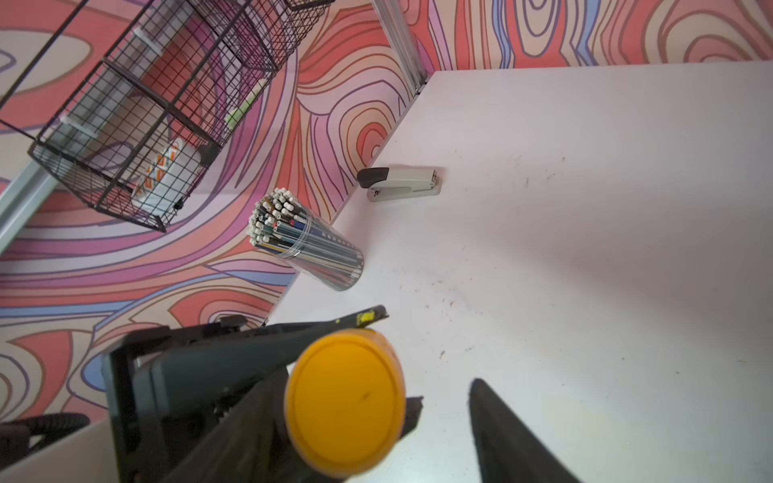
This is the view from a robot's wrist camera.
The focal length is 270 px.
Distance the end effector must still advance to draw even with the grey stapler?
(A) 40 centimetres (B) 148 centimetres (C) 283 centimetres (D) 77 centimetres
A
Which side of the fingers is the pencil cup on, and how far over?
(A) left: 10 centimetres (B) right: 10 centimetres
A
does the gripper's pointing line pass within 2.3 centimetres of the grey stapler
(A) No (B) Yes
A
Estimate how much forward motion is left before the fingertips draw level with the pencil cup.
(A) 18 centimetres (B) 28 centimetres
B
